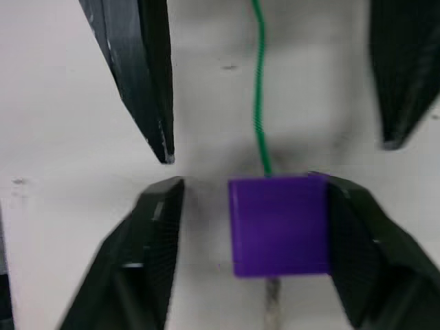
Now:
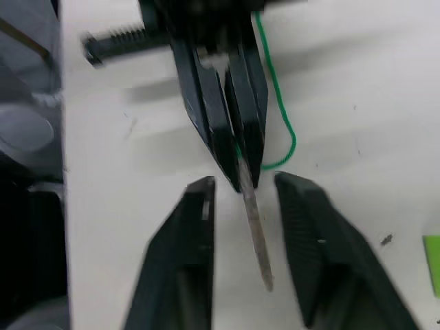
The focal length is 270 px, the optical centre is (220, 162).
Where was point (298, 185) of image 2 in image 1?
on the gripper
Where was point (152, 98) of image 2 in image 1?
out of view
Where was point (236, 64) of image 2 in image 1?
moved
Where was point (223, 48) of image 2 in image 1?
moved
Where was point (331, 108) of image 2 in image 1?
out of view
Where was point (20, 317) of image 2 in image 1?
out of view
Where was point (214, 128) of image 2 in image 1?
moved
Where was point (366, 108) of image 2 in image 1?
out of view
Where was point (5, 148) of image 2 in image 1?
out of view
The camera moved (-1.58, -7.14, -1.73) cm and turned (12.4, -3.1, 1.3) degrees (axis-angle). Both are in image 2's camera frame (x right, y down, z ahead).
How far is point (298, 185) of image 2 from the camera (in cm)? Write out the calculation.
Same point in image 1: it moves with the camera, so can't triangulate
Estimated depth: about 8.3 cm
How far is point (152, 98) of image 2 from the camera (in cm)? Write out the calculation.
Same point in image 1: out of view, so can't triangulate
Estimated depth: about 17.2 cm
